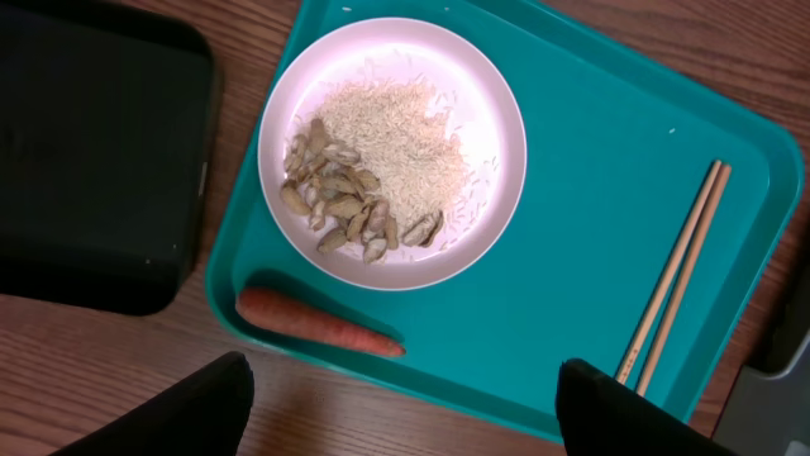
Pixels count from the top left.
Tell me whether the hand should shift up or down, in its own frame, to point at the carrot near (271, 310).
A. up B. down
B.
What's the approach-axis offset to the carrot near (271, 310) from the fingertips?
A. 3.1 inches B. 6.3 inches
B.
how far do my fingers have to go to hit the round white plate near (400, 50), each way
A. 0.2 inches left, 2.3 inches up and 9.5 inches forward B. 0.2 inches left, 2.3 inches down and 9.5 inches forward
A.
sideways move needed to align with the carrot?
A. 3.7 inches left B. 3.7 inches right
A.
